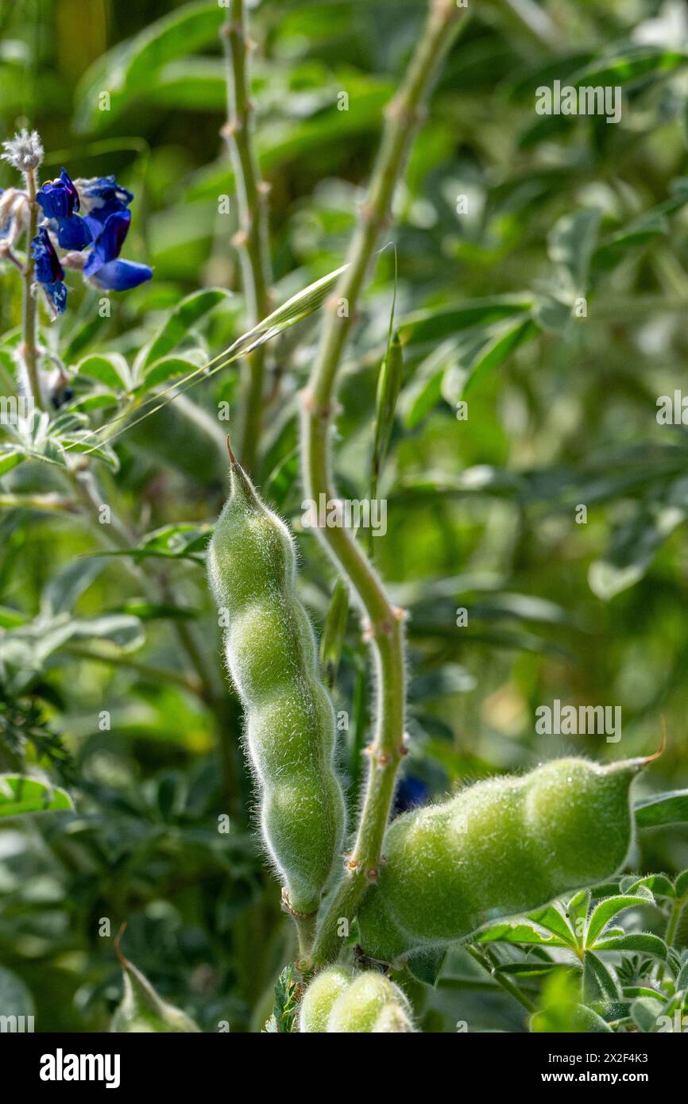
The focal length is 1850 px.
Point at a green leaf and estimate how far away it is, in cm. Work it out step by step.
Pixel: (461, 318)
Edge pixels: (399, 333), (534, 300)
Span in the image = sqrt((534 - 399)^2 + (333 - 300)^2) = 139 px
True span ≈ 3.4 cm
Depth = focal length * true span / span in the image = 1850 * 3.4 / 139 = 45.3 cm
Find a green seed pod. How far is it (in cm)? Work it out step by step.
Pixel: (277, 689)
Edge pixels: (231, 457), (317, 905)
Span in the image = sqrt((317 - 231)^2 + (905 - 457)^2) = 456 px
True span ≈ 8.0 cm
Depth = focal length * true span / span in the image = 1850 * 8.0 / 456 = 32.5 cm
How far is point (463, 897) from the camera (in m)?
0.310
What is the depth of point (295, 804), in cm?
31.8
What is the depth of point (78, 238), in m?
0.350
